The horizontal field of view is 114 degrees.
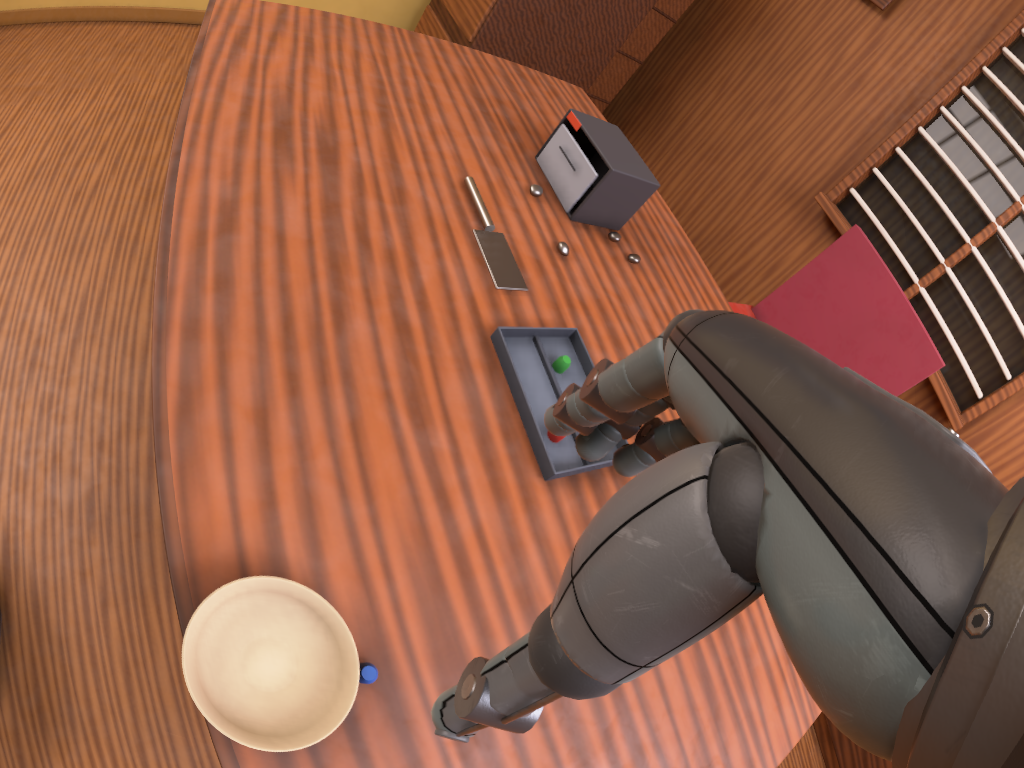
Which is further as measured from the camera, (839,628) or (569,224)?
(569,224)

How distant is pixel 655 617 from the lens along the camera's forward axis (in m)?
0.09

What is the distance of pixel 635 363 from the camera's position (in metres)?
0.16

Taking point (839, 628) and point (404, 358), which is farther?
point (404, 358)

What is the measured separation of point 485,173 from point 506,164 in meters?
0.07

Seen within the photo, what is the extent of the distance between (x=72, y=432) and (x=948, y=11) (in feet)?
11.70

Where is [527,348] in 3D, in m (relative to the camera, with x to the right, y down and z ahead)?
(0.019, -0.045, 0.644)

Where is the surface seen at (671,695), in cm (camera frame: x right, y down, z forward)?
(18.0, 35.2, 48.7)

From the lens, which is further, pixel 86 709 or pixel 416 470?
pixel 86 709

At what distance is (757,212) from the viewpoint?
2.36 m

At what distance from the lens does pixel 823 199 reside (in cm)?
190.7

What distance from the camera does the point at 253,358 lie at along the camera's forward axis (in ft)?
1.48

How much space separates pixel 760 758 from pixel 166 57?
2.97 metres

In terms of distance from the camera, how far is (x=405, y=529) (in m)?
0.45

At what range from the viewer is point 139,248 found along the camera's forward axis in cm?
120.9

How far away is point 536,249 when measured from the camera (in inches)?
30.38

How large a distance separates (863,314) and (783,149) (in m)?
1.33

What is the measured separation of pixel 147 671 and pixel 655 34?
11.644 ft

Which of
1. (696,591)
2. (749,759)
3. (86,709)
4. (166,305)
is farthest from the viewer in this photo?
(86,709)

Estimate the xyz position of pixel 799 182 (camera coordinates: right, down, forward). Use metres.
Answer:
(1.425, -0.999, 2.138)

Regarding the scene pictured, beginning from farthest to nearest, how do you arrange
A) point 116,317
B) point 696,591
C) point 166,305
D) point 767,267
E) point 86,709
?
point 767,267
point 116,317
point 86,709
point 166,305
point 696,591

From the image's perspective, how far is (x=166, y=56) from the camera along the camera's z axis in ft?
5.36

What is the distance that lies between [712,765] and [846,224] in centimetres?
218.2
